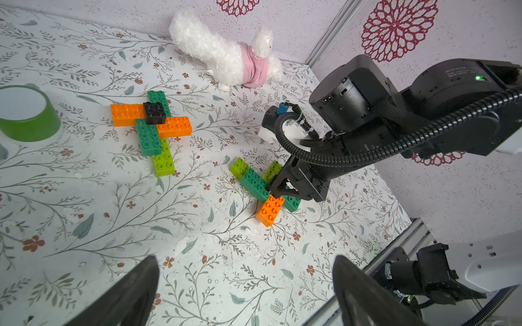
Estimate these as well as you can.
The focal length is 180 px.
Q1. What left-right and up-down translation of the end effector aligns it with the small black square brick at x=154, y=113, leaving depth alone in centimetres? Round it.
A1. left: 17, up: 1

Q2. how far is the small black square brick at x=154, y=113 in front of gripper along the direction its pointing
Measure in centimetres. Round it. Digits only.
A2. 26

